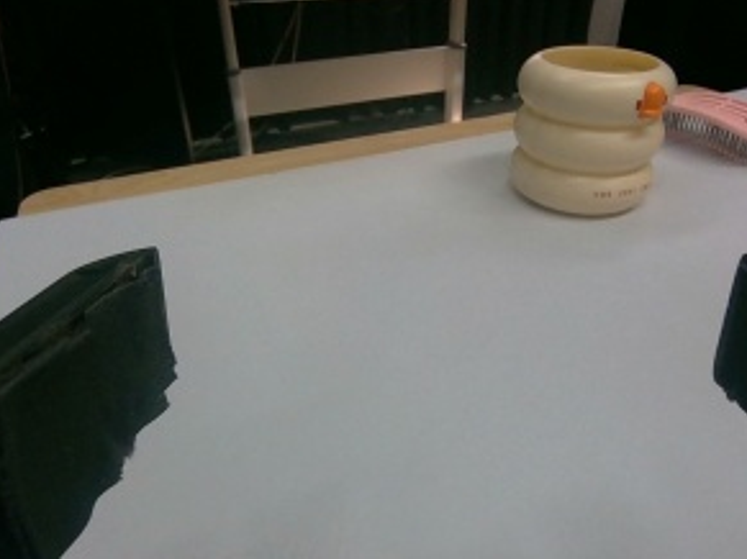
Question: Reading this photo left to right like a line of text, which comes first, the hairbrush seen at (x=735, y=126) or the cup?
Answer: The cup

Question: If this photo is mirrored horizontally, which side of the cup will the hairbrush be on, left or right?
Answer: Left

